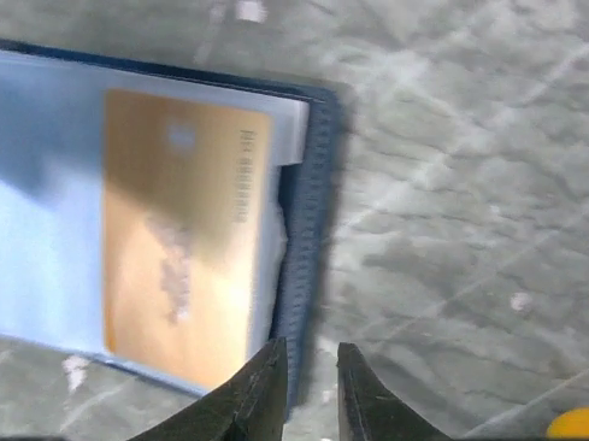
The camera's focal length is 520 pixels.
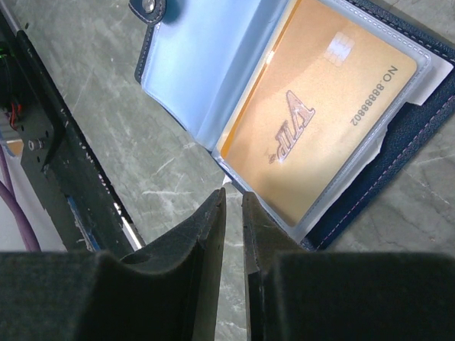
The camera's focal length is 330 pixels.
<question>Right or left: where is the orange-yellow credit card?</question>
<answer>right</answer>
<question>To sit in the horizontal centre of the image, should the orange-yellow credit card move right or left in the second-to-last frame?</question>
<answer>right</answer>
